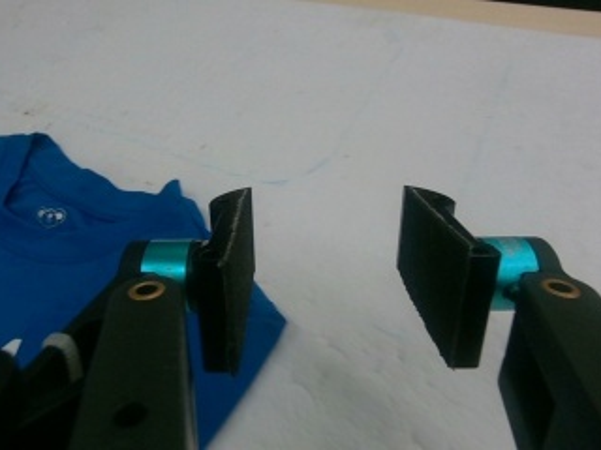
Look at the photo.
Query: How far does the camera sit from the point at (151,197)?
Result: 0.220 meters
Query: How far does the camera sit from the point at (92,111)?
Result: 0.284 meters
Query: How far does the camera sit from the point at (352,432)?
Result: 0.141 meters
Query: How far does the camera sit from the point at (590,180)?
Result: 0.199 meters
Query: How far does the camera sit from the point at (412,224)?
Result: 0.104 meters
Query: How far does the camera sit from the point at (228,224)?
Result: 0.091 meters
